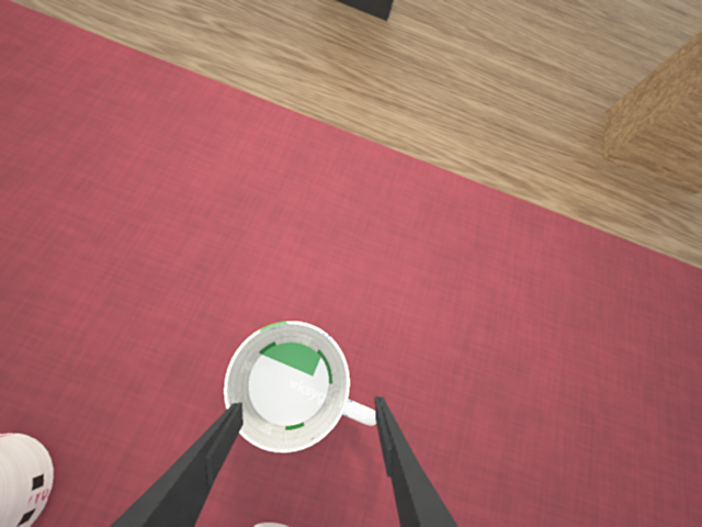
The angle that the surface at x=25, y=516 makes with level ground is 90 deg.
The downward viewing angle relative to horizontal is 69 deg.
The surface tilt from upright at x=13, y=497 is 0 deg.
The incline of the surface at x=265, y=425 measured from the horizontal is 81 deg.
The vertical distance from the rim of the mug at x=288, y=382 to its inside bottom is 2.3 inches.
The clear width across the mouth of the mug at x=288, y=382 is 2.9 inches.
